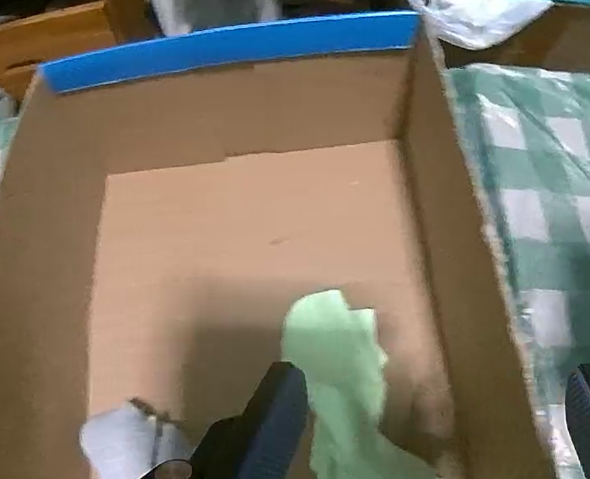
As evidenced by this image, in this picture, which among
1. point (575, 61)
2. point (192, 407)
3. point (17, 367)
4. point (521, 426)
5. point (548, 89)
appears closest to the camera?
point (521, 426)

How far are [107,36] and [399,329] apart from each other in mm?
687

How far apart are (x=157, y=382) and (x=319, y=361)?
0.333 feet

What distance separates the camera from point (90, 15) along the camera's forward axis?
0.70 m

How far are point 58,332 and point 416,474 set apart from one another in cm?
20.9

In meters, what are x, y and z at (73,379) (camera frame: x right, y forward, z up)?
(-0.136, 0.281, -0.080)

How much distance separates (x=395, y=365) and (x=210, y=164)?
184 millimetres

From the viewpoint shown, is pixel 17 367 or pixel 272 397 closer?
pixel 272 397

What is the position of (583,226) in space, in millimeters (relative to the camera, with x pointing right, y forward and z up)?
(188, 301, 9)

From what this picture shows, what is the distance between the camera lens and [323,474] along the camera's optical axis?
0.24 meters

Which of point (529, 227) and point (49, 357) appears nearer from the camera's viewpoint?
point (49, 357)

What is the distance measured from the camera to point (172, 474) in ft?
0.26

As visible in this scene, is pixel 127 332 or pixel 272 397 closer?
pixel 272 397

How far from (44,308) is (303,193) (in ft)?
0.58

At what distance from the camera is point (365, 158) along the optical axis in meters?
0.34

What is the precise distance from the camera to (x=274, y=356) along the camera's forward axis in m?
0.29

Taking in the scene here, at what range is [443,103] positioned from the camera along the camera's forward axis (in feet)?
0.73

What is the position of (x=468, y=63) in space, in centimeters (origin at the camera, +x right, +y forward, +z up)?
(21.0, 59.9, 22.5)

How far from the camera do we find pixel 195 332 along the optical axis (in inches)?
11.93

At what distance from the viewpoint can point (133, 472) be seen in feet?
0.75

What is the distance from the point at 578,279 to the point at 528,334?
0.187 feet

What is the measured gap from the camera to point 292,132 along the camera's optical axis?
0.33 meters

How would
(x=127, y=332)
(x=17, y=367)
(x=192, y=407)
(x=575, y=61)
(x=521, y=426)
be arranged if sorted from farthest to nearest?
(x=575, y=61), (x=127, y=332), (x=192, y=407), (x=17, y=367), (x=521, y=426)
